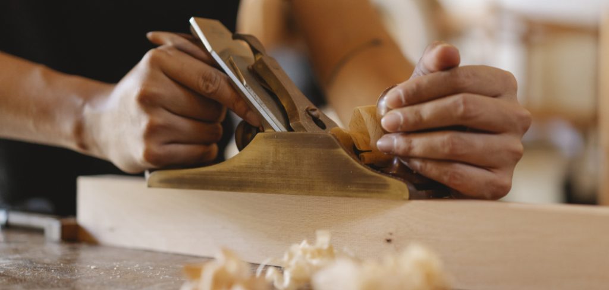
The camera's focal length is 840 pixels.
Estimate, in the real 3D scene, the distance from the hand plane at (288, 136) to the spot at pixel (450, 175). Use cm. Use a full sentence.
The straight-line distance between the hand plane at (288, 136) and the spot at pixel (450, 175) is 11.4 cm.
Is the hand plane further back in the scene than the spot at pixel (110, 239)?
no
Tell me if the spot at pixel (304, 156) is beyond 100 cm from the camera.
no
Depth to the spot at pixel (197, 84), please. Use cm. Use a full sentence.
The spot at pixel (197, 84) sits 64.2 cm from the camera.
